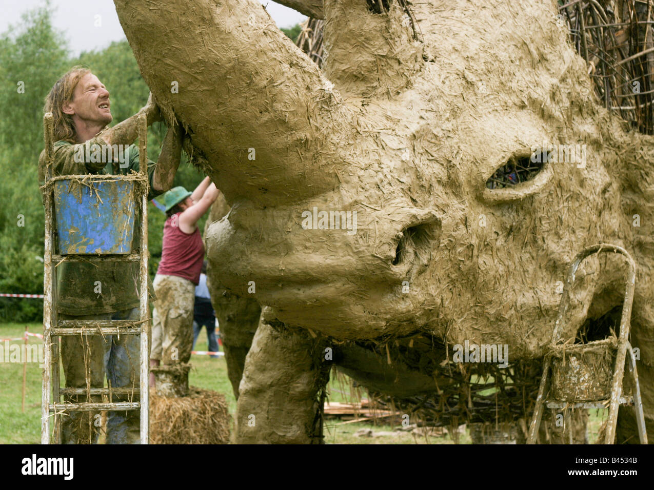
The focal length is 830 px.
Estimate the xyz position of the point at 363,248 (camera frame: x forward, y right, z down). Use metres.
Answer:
(4.10, 0.18, 0.02)

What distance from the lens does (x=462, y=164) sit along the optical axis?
4.79m

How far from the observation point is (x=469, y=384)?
6.00 m

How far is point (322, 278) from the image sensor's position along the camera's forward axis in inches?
163

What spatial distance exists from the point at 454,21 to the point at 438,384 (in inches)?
101

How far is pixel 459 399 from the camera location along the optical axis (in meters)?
6.53

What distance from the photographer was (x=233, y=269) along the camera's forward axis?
14.8 feet

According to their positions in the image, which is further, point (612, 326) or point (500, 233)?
point (612, 326)

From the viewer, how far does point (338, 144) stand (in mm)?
4191

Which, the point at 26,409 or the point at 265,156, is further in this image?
the point at 26,409

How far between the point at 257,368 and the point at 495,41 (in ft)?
9.45

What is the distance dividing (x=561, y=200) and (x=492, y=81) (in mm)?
916

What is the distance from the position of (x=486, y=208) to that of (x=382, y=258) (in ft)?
3.77

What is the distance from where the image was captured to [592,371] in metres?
4.71

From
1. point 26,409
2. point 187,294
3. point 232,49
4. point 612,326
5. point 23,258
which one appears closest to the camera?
point 232,49

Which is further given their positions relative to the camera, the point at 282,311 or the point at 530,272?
the point at 530,272

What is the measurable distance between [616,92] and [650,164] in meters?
0.59

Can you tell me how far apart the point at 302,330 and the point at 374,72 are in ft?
5.72

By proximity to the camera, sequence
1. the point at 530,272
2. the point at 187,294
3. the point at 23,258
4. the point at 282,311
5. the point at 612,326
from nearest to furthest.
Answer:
the point at 282,311, the point at 530,272, the point at 612,326, the point at 187,294, the point at 23,258

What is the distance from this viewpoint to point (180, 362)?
8.07m

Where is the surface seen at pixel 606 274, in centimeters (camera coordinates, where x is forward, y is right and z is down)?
(580, 196, 21)

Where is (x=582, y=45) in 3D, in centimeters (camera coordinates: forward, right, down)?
(606, 187, -146)

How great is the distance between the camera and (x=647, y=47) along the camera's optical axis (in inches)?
239
